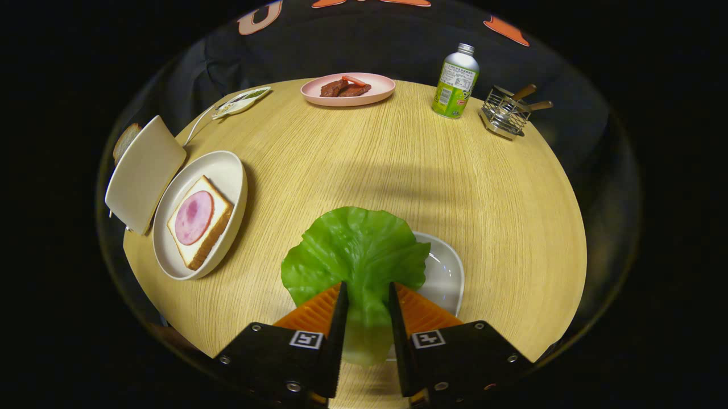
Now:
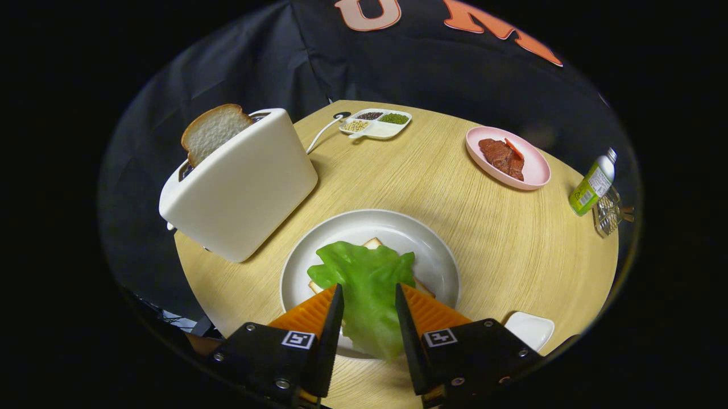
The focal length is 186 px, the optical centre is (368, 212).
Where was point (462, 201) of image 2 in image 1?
[283, 133]
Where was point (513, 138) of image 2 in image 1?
[366, 76]
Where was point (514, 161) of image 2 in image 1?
[352, 89]
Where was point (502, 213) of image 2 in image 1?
[324, 130]
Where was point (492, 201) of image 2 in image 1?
[315, 124]
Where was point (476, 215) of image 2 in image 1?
[295, 139]
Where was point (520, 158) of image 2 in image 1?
[361, 85]
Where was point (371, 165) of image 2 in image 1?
[225, 133]
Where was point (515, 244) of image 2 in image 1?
[336, 151]
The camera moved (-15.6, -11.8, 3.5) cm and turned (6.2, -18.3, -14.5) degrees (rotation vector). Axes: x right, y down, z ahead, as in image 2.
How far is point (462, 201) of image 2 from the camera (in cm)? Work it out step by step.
Same point in image 1: (283, 133)
Lens distortion: too large to triangulate
Depth by eye: about 26.3 cm
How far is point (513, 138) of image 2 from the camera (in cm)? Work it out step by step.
Same point in image 1: (366, 76)
Lens distortion: too large to triangulate
Depth by eye: about 31.9 cm
